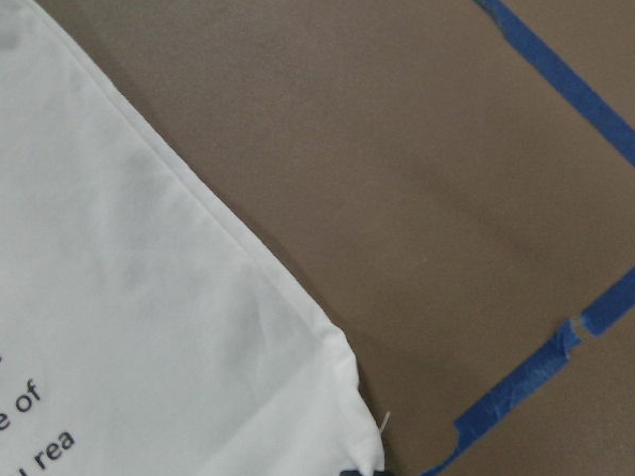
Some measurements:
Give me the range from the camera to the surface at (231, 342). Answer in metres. The camera is 0.194m from the surface at (231, 342).
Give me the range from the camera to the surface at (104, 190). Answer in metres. The camera is 0.209m from the surface at (104, 190).
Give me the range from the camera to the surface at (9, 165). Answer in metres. The camera is 0.217m from the surface at (9, 165).
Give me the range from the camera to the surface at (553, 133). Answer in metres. The camera is 0.191m from the surface at (553, 133).
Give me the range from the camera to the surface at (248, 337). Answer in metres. The camera is 0.194m from the surface at (248, 337).
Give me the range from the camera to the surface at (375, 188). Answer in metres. The camera is 0.197m from the surface at (375, 188).
